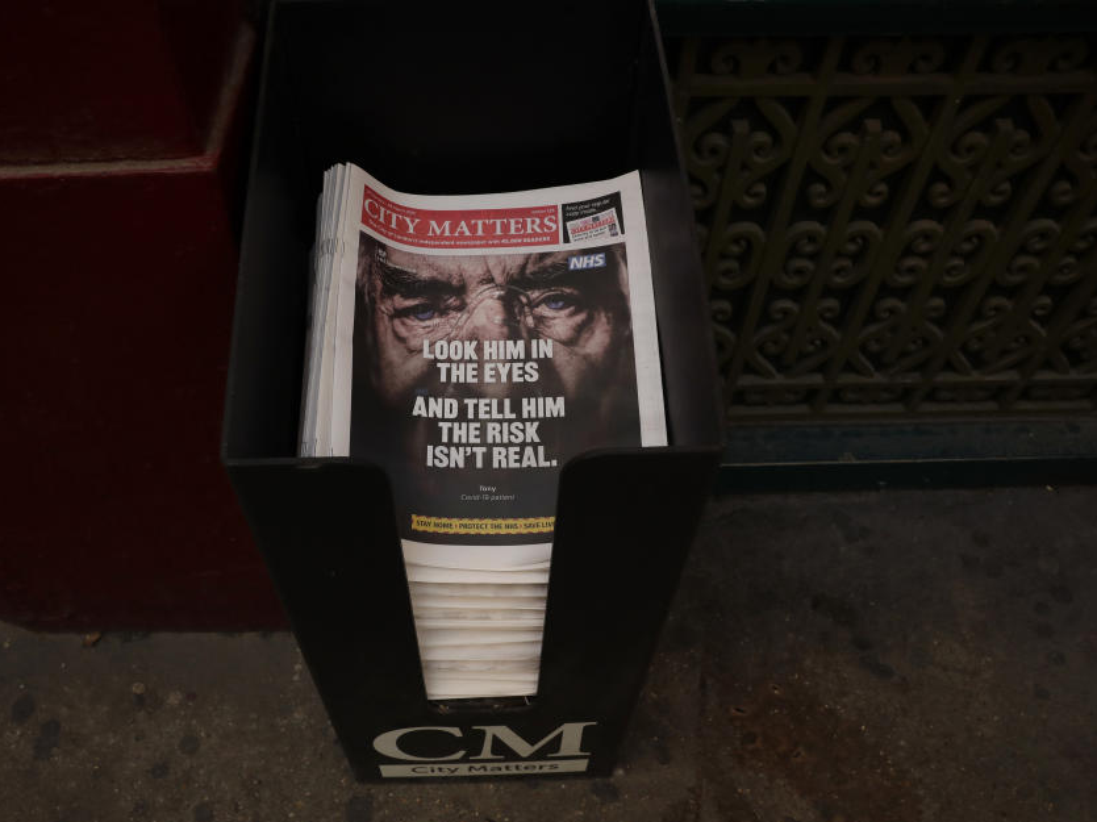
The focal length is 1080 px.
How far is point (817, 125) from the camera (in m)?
1.214
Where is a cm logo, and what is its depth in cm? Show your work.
Pixel: (479, 741)
Endpoints: (374, 743), (582, 738)
Size in the image = √((582 − 374)² + (743 − 738)²) = 208 px
Actual size ≈ 22.5 cm
Distance = focal length × actual size / size in the image = 1080 × 22.5 / 208 = 116.8 cm
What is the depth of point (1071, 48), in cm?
116.7
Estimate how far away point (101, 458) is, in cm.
116.7
